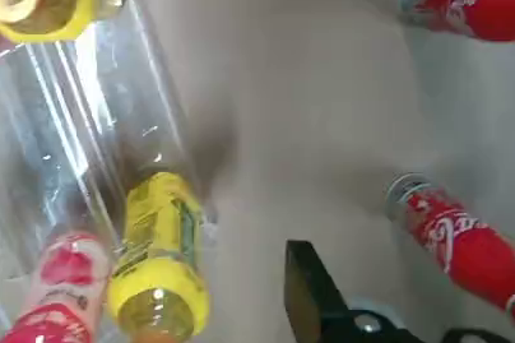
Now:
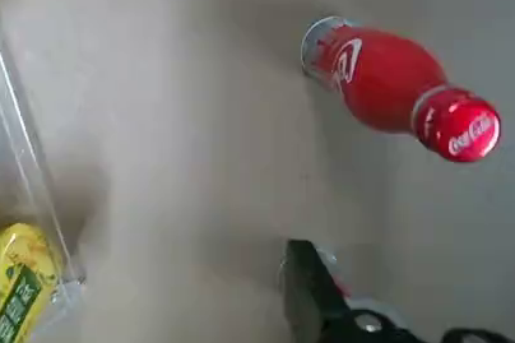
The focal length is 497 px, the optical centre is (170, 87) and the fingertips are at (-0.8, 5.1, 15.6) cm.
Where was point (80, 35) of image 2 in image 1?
[212, 3]
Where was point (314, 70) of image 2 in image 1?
[417, 12]
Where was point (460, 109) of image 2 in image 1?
out of view
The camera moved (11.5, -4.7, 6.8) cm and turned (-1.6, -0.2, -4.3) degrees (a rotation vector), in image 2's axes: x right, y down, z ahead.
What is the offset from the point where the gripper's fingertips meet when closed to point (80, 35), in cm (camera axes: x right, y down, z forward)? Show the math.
Same point in image 1: (212, 3)
Lens distortion: small
Corrected for the turn = (212, 3) rotated by (1.6, 0.2, 4.3) degrees = (221, -8)
Shift in x = 221 − 80 = 141 px
Pixels from centre = 221 − 170 = 51 px
Depth = (focal length × move right − pixels from centre × move ahead) ÷ shift = (497 × 11.5 − 51 × 6.8) ÷ 141 = (5715.5 − 346.8) ÷ 141 = 5368.7 ÷ 141 = 38.1 cm
Right of the camera = (x − centre x) × depth ÷ focal length = (80 − 170) × 38.1 ÷ 497 = -6.9 cm
Down from the camera = (y − centre y) × depth ÷ focal length = (35 − 87) × 38.1 ÷ 497 = -4.0 cm
From the fingertips = (right, down, depth) − fingertips = (-6.9, -4.0, 38.1) − (-0.8, 5.1, 15.6) = (-6.1, -9.1, 22.5) cm
Is that point where the fingertips would close? no
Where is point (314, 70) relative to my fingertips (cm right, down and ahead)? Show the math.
Same point in image 1: (417, 12)
Lens distortion: small
Corrected for the turn = (417, 12) rotated by (1.6, 0.2, 4.3) degrees = (426, 17)
Shift in x = 426 − 314 = 112 px
Pixels from centre = 426 − 170 = 256 px
Depth = (focal length × move right − pixels from centre × move ahead) ÷ shift = (497 × 11.5 − 256 × 6.8) ÷ 112 = (5715.5 − 1740.8) ÷ 112 = 3974.7 ÷ 112 = 35.5 cm
Right of the camera = (x − centre x) × depth ÷ focal length = (314 − 170) × 35.5 ÷ 497 = 10.3 cm
Down from the camera = (y − centre y) × depth ÷ focal length = (70 − 87) × 35.5 ÷ 497 = -1.2 cm
From the fingertips = (right, down, depth) − fingertips = (10.3, -1.2, 35.5) − (-0.8, 5.1, 15.6) = (11.1, -6.3, 19.9) cm
Is that point where the fingertips would close? no
